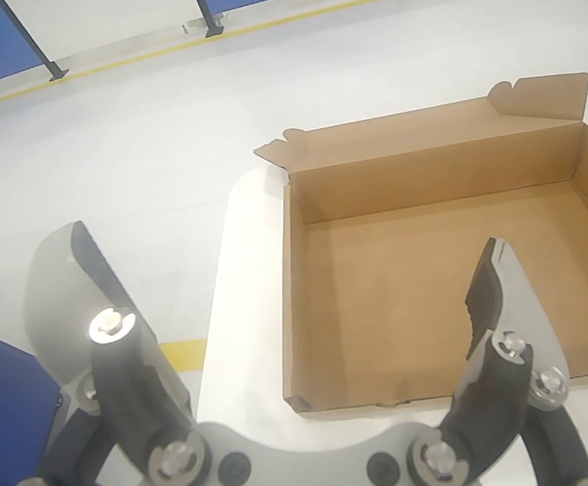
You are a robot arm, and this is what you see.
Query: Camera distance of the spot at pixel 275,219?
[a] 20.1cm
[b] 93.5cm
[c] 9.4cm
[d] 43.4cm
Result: [d] 43.4cm
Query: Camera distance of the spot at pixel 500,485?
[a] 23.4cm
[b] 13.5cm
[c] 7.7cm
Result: [a] 23.4cm
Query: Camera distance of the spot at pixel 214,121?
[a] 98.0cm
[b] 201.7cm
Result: [b] 201.7cm
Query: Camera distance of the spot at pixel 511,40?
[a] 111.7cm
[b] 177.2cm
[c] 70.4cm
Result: [b] 177.2cm
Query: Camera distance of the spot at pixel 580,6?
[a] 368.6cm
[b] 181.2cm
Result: [b] 181.2cm
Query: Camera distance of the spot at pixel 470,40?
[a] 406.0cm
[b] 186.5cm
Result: [b] 186.5cm
